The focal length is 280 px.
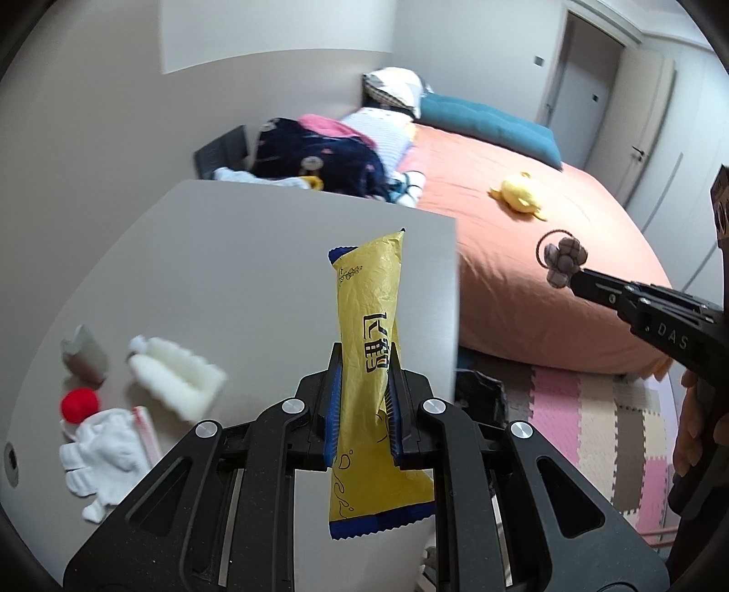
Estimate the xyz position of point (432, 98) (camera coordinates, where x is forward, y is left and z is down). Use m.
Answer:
(1.585, -0.459, -1.340)

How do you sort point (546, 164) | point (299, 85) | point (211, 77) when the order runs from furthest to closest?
point (546, 164) > point (299, 85) > point (211, 77)

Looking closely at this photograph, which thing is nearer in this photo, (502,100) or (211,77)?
(211,77)

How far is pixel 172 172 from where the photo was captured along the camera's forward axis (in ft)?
1.30

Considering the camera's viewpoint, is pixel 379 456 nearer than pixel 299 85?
Yes

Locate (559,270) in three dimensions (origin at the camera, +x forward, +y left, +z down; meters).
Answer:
(0.165, -0.137, -0.015)

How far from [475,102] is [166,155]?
9.369 ft

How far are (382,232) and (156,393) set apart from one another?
30.4 cm

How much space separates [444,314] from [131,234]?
46.2 centimetres

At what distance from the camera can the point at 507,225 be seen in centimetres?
91.5

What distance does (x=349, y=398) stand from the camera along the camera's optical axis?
95 millimetres

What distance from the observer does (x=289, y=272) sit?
29.5 centimetres

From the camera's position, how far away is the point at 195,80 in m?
0.34

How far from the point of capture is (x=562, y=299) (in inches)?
30.47

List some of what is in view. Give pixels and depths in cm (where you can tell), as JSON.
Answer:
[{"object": "yellow snack wrapper", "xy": [365, 319], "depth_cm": 10.9}, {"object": "hair tie", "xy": [563, 262]}, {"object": "small cup", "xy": [87, 355]}, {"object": "red ball", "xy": [80, 405]}, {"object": "grey table", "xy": [228, 255], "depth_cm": 30.4}]

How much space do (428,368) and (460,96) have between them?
2932 mm

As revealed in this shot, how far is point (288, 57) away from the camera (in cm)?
59.2

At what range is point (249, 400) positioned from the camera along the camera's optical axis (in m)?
0.20
